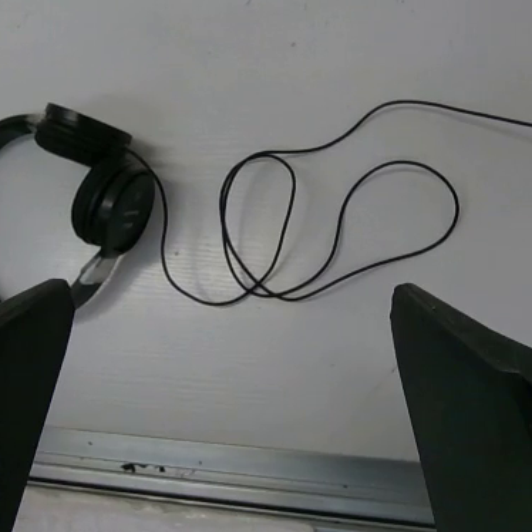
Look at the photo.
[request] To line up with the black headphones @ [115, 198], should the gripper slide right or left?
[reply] left
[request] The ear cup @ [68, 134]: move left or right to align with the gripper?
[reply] right
